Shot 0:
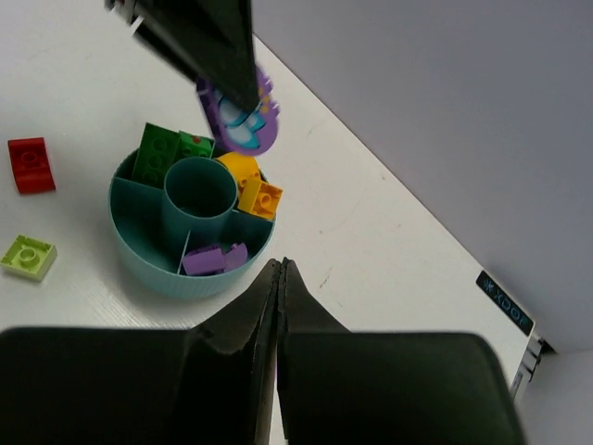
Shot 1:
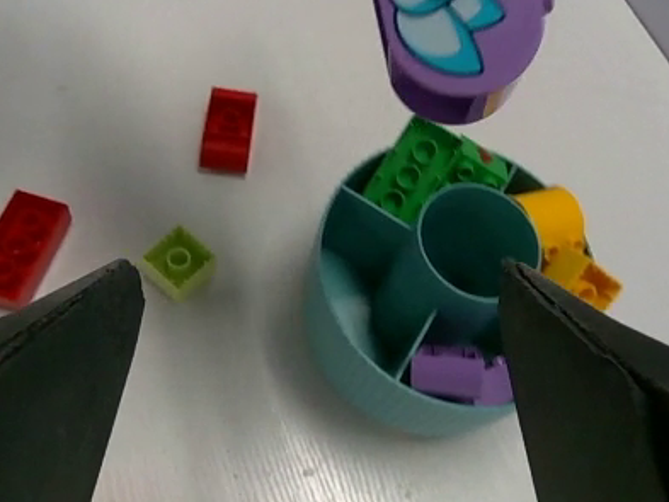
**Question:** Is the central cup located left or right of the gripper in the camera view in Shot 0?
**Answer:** left

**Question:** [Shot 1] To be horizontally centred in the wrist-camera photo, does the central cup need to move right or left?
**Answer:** left

